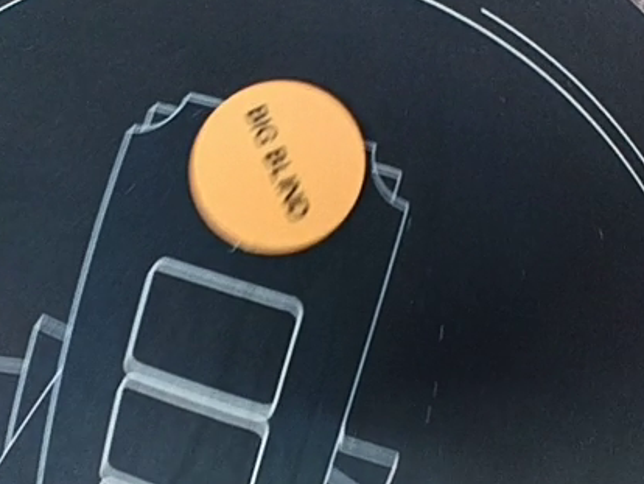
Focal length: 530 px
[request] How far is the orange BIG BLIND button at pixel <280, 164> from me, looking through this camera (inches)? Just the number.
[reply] 5.8
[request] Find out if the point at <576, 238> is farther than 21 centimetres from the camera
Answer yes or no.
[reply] no
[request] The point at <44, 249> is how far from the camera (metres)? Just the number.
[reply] 0.151
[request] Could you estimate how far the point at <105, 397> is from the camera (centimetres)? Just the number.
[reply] 14.6
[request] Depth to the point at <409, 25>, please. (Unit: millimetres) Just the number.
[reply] 156
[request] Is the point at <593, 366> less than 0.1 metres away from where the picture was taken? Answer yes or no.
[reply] no
